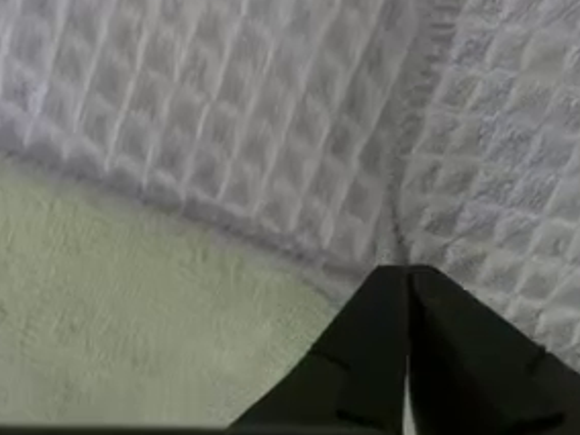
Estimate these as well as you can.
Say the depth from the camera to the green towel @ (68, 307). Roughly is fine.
133 mm.
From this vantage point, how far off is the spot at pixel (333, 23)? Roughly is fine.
108 mm.
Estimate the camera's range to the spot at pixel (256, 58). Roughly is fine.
112 mm.
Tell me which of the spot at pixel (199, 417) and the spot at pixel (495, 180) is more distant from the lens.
The spot at pixel (199, 417).
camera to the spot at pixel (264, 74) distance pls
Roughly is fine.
113 mm.
